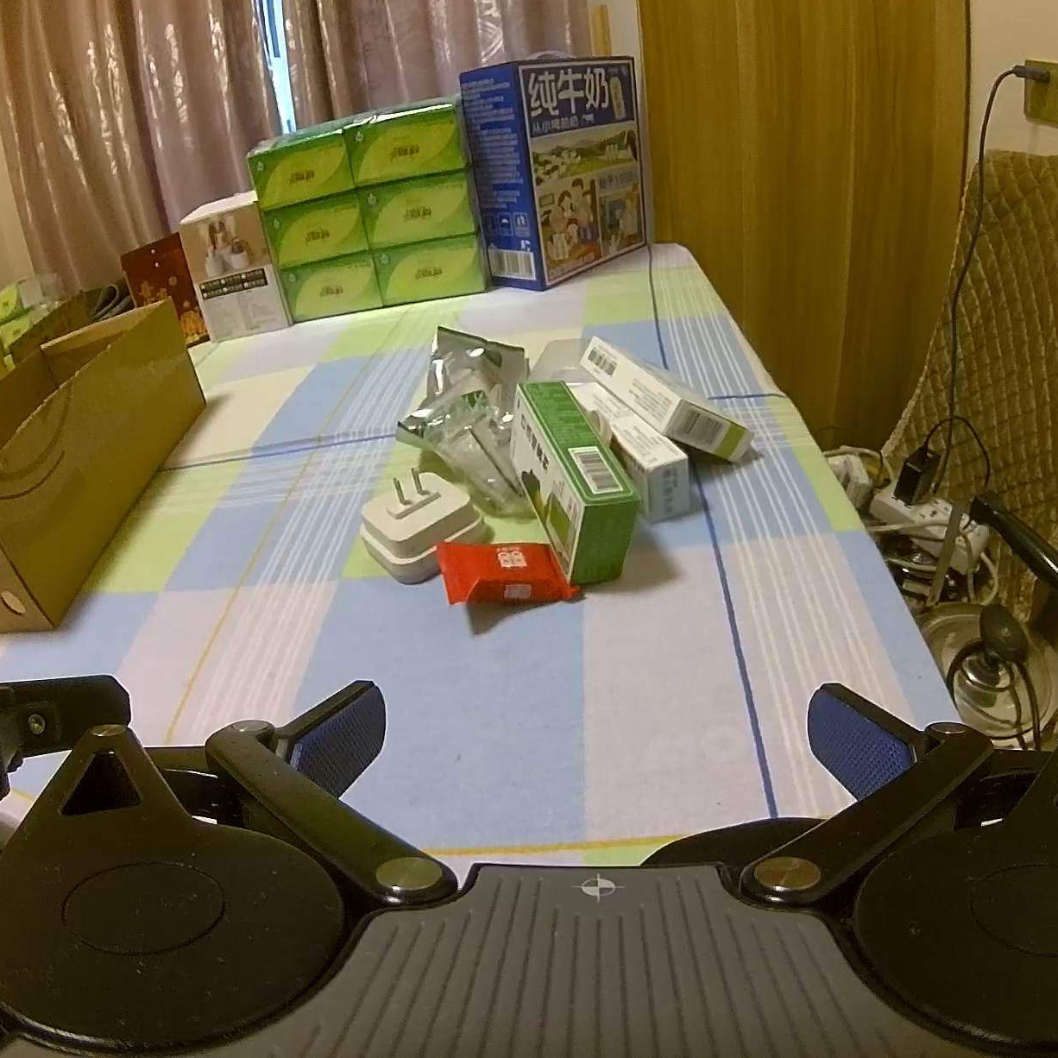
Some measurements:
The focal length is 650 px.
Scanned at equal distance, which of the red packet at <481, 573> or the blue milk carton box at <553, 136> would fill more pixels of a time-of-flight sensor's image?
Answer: The blue milk carton box.
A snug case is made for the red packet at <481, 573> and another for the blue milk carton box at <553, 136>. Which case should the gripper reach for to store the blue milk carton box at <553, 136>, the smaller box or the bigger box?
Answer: The bigger box.
